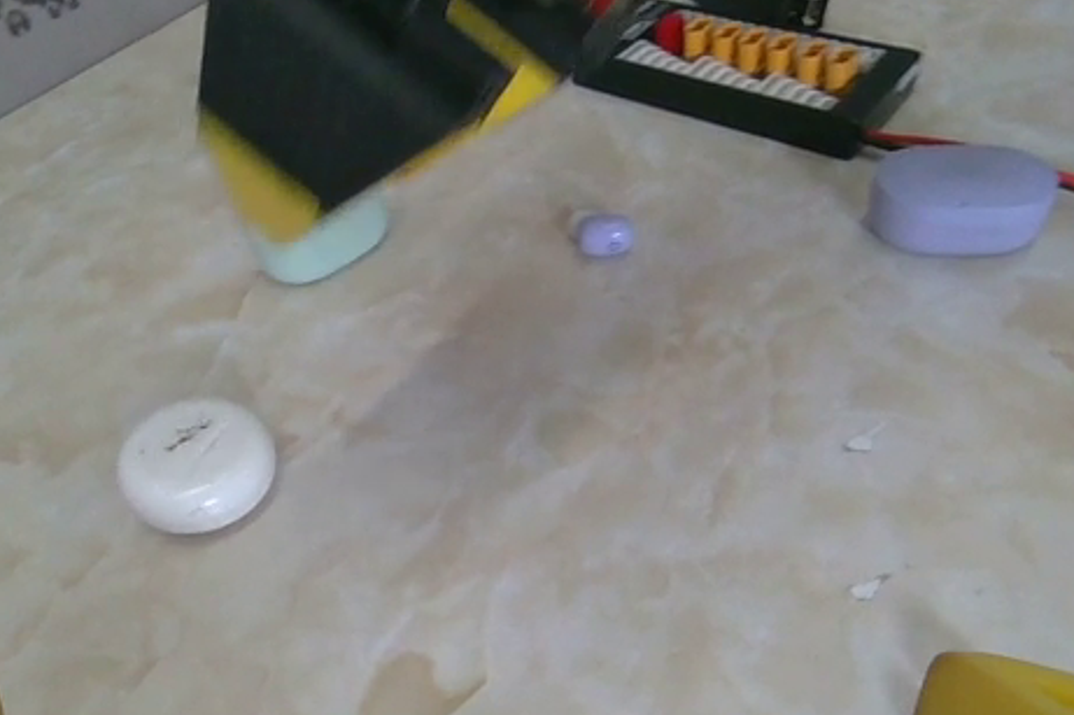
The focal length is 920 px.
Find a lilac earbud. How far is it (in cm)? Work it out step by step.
Position in the image: (604, 236)
Edges: (574, 236), (632, 236)
Size in pixels = 632 - 574 = 58 px
Actual size ≈ 2.2 cm
Depth = focal length × actual size / size in pixels = 920 × 2.2 / 58 = 34.9 cm
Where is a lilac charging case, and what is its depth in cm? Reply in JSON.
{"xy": [956, 201], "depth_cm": 31.6}
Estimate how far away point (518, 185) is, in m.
0.40
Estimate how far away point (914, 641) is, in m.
0.23
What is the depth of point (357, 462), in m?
0.30
